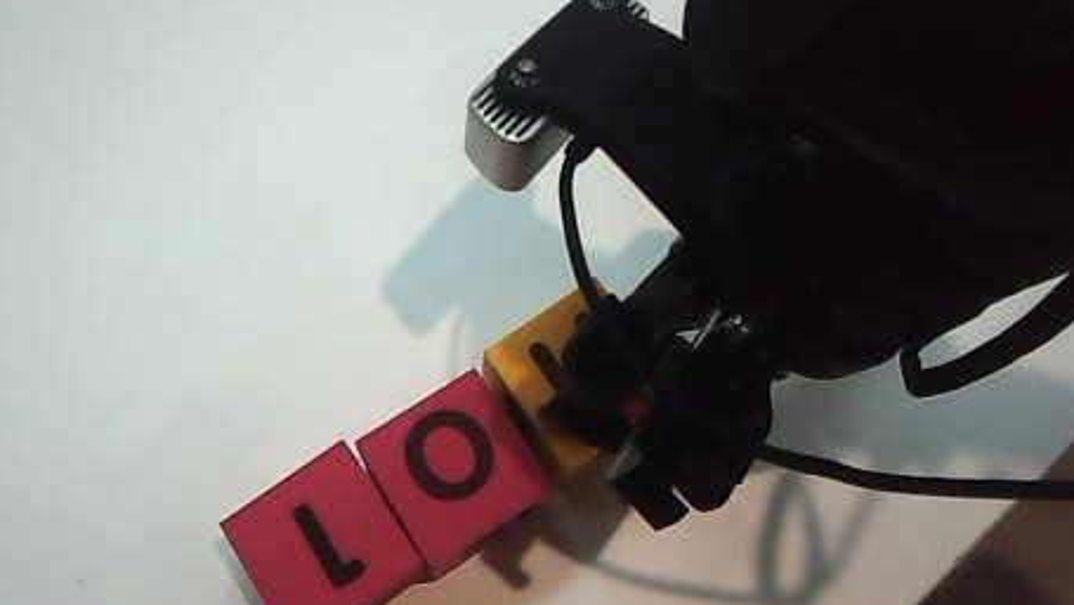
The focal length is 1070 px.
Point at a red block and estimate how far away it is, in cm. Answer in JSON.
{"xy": [452, 464], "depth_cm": 37.5}
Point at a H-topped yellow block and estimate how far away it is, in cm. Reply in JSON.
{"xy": [511, 365], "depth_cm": 37.3}
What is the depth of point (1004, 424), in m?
0.423
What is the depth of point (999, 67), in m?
0.192
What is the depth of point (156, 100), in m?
0.497
